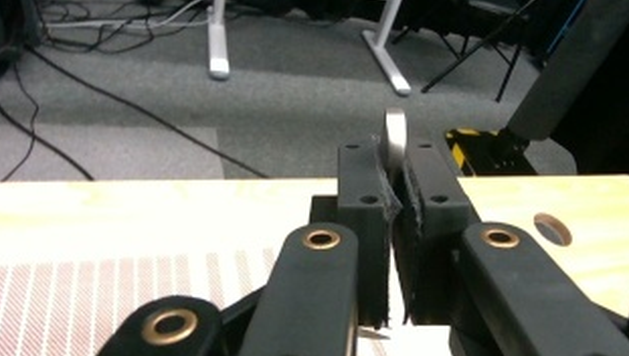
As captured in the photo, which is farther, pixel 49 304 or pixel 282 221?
pixel 282 221

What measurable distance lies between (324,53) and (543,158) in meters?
1.045

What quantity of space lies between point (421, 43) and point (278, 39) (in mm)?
840

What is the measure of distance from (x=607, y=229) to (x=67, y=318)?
0.564m

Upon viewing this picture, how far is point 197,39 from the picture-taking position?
71.76 inches

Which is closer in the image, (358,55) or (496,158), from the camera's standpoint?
(496,158)

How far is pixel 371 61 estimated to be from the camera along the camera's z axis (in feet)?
6.765

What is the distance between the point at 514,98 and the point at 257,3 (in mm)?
1349

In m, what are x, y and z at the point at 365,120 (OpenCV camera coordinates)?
(0.201, -0.224, 1.699)

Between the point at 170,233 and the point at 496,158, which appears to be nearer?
the point at 170,233

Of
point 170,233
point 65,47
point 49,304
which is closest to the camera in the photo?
point 49,304

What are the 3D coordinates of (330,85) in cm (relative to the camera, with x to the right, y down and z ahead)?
(7.2, -37.9, 181.6)

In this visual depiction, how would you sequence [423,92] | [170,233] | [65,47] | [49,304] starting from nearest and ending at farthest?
[49,304] < [170,233] < [65,47] < [423,92]

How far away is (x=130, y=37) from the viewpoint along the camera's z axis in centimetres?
171.4

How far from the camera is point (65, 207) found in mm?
354

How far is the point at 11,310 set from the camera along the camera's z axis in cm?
29.1

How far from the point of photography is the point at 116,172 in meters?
1.240

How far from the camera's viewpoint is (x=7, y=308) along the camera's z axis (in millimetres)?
291

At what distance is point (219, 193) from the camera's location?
40.1 cm

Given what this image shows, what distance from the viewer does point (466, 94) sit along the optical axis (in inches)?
80.50

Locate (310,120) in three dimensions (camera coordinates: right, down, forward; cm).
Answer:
(-1.0, -21.0, 161.4)

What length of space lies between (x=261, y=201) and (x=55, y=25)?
161.6cm

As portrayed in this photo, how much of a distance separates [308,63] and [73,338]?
5.676 ft
